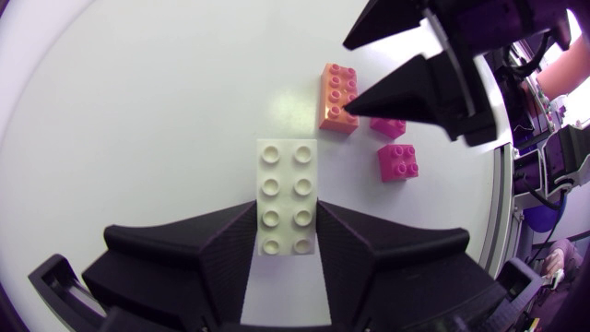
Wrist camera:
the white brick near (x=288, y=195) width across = 3.2 cm
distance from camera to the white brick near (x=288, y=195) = 10.9 cm
